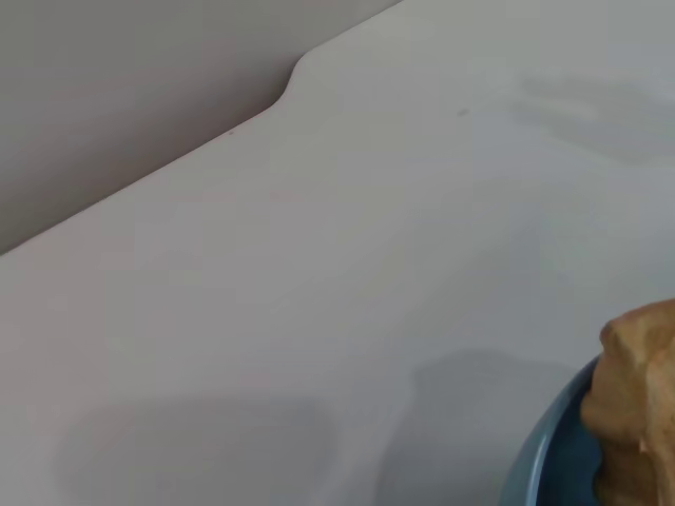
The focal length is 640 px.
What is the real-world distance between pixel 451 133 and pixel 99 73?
191 mm

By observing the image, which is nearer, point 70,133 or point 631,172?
point 70,133

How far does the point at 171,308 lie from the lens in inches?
11.32

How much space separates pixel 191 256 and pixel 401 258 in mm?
101

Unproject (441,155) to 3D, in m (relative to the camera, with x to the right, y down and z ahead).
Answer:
(0.062, -0.056, 0.361)

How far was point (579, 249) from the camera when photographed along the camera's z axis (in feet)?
1.08

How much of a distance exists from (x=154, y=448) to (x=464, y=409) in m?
0.13

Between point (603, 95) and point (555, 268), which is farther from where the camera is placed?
point (603, 95)

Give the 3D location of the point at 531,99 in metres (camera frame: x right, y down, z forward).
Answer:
(0.123, -0.096, 0.396)

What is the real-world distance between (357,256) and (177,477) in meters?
0.13

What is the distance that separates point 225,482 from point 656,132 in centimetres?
31.7

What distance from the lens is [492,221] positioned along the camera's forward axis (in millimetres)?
334

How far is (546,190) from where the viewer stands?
351 mm

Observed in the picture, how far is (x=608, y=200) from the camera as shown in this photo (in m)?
0.35

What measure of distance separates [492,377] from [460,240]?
0.08m

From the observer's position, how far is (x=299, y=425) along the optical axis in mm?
261

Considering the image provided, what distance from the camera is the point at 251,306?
0.29 meters

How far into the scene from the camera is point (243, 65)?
36.5cm

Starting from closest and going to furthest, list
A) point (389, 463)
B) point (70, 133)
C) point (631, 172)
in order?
point (389, 463) → point (70, 133) → point (631, 172)

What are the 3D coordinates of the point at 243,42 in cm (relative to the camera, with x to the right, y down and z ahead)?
(-4.8, -11.7, 35.3)

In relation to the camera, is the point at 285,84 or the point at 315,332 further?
the point at 285,84

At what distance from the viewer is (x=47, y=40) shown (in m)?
0.27

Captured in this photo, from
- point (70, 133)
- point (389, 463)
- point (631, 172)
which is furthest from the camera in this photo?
point (631, 172)
